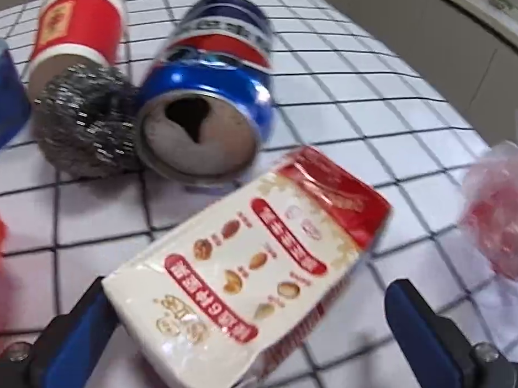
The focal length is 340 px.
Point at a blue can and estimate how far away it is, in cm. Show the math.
Position in the image: (205, 115)
Edges: (141, 87), (270, 93)
Size in pixels = √((270 − 141)² + (93 − 87)²) = 129 px
Physical size ≈ 5.0 cm
Distance = focal length × physical size ÷ size in pixels = 340 × 5.0 ÷ 129 = 13.2 cm
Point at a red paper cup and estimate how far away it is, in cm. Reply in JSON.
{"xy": [82, 18], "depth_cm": 16.8}
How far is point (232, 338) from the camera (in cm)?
8.5
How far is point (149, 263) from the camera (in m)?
0.096
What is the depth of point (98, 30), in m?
0.174
